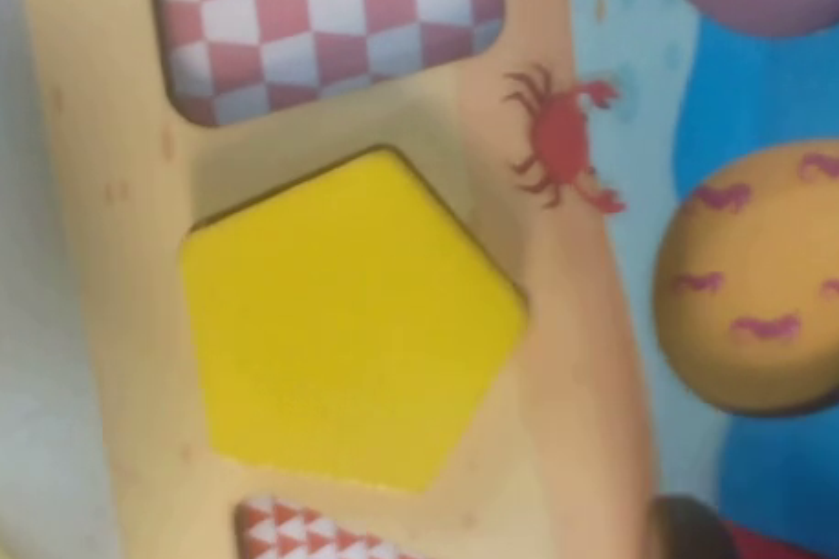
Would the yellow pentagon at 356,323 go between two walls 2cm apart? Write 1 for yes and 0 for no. 0
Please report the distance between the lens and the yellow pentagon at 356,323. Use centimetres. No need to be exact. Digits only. 11
